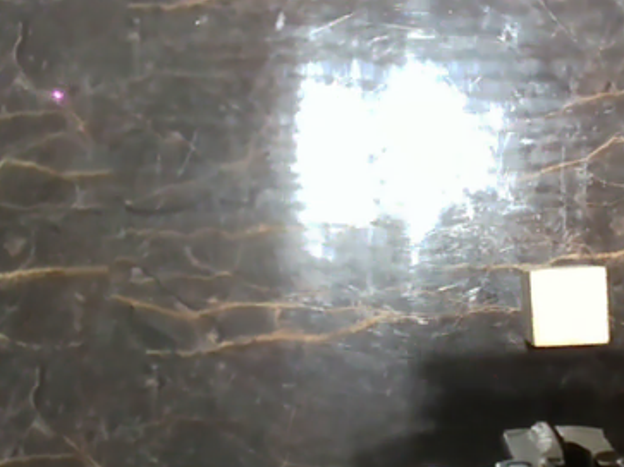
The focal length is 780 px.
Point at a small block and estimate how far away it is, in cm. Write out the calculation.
Location: (566, 292)
Opposite edges: (523, 308), (607, 304)
Span in the image = sqrt((607 - 523)^2 + (308 - 304)^2) = 84 px
Actual span: about 3.3 cm
Depth = focal length * actual span / span in the image = 780 * 3.3 / 84 = 30.6 cm
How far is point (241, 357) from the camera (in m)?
0.333
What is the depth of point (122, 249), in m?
0.332
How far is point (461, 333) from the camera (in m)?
0.332
